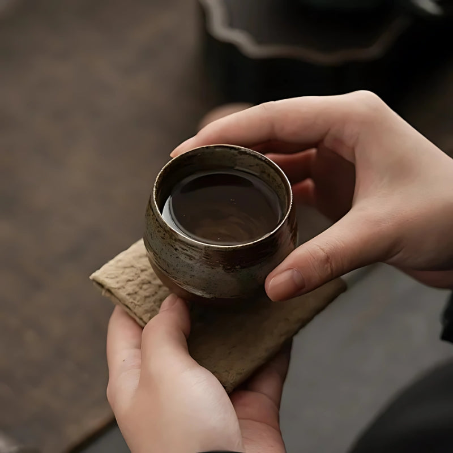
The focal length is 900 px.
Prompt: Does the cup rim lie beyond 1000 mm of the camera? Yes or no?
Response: no

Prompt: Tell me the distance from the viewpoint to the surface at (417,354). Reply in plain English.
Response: Its depth is about 581 mm.

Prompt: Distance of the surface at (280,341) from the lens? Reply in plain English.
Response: Roughly 473 mm.

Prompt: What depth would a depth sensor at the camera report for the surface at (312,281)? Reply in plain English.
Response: Roughly 430 mm from the viewpoint.

